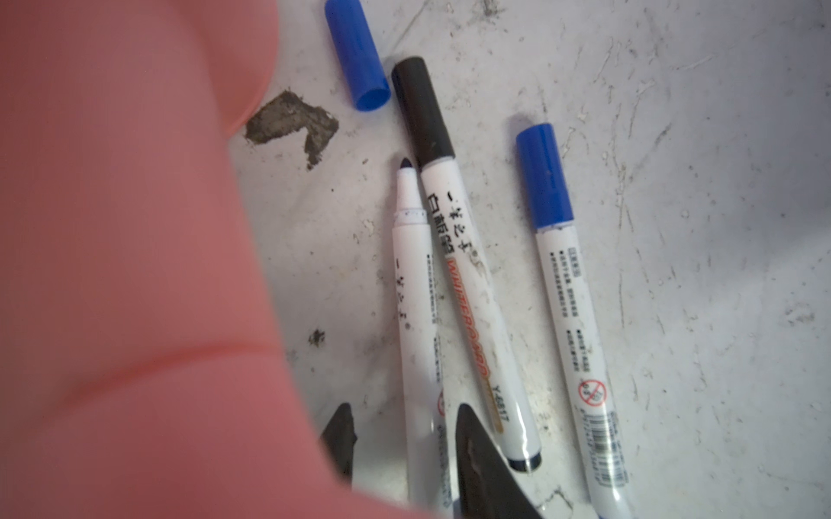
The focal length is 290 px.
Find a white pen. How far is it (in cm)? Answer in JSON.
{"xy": [428, 471], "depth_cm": 9.9}
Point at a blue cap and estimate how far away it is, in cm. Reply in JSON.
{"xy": [362, 67], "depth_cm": 9.9}
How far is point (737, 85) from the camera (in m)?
0.126
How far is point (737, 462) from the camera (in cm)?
11.9
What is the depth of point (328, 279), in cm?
10.7
